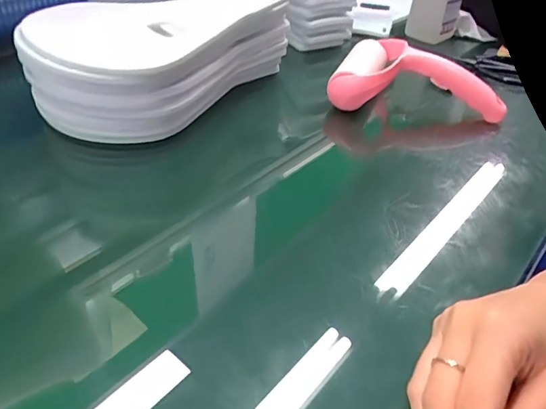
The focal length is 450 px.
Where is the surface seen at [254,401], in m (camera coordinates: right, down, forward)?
(-0.108, 1.162, 2.661)

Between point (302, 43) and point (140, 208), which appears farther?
point (302, 43)

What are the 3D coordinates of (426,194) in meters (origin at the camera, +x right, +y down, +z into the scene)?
(0.620, -0.043, 1.833)

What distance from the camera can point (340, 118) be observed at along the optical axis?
0.477 meters

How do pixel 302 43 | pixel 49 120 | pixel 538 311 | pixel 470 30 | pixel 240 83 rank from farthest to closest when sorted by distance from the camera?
pixel 470 30, pixel 302 43, pixel 240 83, pixel 49 120, pixel 538 311

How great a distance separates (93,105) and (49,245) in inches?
16.26

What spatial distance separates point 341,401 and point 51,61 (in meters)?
0.987

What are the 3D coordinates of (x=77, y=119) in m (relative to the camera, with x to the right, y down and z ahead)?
(-0.167, -0.073, 0.387)

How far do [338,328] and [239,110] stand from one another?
818mm

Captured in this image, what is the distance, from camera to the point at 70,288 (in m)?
0.615

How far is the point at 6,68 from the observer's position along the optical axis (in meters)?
0.562

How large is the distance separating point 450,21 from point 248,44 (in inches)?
12.50

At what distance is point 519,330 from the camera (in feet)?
0.659

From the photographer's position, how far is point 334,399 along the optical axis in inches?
42.25

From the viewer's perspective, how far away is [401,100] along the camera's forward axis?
696 millimetres

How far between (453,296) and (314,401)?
59.8cm

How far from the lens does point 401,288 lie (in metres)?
1.308

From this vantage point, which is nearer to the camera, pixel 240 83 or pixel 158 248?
pixel 240 83

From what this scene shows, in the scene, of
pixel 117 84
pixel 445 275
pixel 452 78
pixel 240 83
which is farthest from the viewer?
pixel 445 275

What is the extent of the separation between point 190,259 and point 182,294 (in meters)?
0.110

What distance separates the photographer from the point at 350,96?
1.493 feet

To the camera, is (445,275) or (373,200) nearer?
(445,275)

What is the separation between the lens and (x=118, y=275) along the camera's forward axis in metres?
0.666
